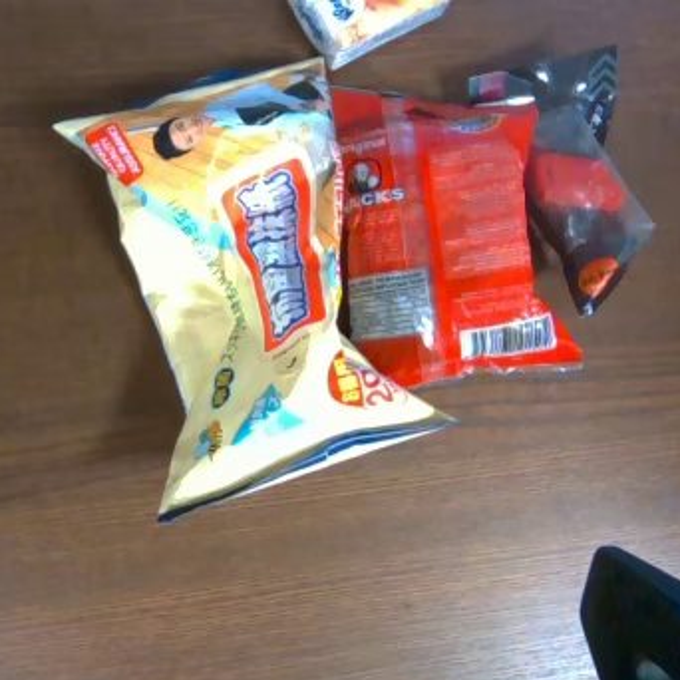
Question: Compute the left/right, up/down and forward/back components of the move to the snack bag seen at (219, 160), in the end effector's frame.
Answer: 2.3 cm left / 2.6 cm up / 22.4 cm forward

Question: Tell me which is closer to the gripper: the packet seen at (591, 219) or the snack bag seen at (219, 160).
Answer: snack bag

